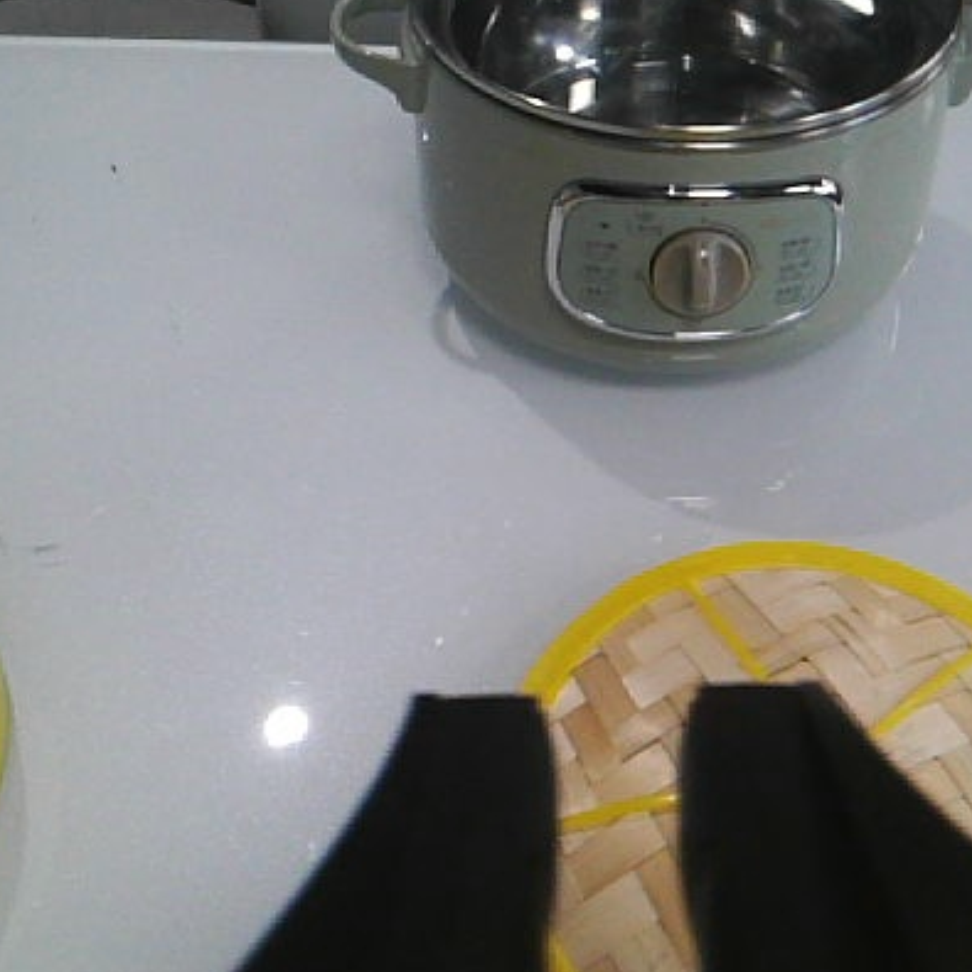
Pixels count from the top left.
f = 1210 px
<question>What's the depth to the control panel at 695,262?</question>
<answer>Around 481 mm.</answer>
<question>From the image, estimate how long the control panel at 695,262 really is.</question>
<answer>My estimate is 120 mm.</answer>
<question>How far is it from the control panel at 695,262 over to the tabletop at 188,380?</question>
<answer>Somewhere around 248 mm.</answer>
